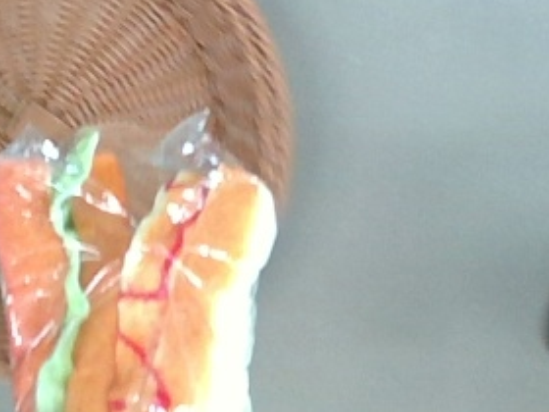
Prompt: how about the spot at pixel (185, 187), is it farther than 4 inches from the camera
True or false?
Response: True.

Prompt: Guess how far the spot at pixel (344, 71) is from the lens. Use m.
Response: Looks like 0.466 metres.

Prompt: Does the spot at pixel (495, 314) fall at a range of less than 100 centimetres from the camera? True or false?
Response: True.

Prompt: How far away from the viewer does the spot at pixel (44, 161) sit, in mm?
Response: Looks like 171 millimetres.

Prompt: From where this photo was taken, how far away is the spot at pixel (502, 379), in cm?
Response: Depth: 55.8 centimetres.

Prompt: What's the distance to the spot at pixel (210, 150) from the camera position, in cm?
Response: Looks like 17.6 centimetres.

